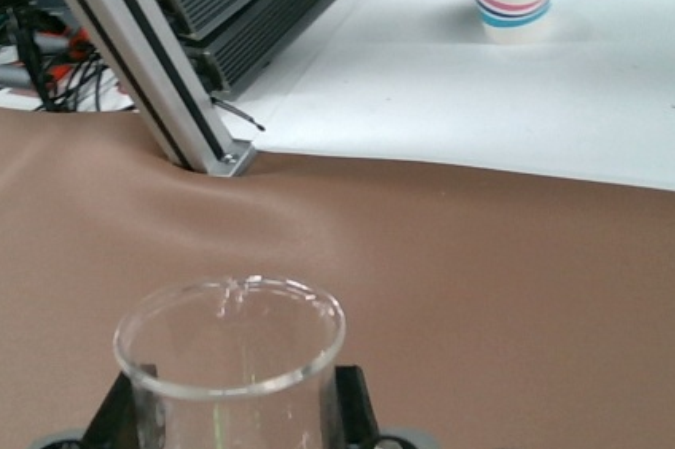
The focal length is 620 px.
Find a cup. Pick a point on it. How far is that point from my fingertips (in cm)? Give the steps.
Where the fingertips would meet: pixel (243, 394), depth ≈ 16.4 cm
Cup: pixel (228, 359), depth ≈ 16.8 cm
Ahead = object depth − fingertip depth = 16.8 − 16.4 = 0.4 cm
Right of the fingertips ≈ -0.4 cm
Down from the fingertips ≈ -0.8 cm
Total distance = √(ahead² + right² + down²) = √(0.4² + (-0.4)² + (-0.8)²) = 1.0 cm
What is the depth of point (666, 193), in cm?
34.3
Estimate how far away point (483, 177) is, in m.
0.398
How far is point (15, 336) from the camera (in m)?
0.450
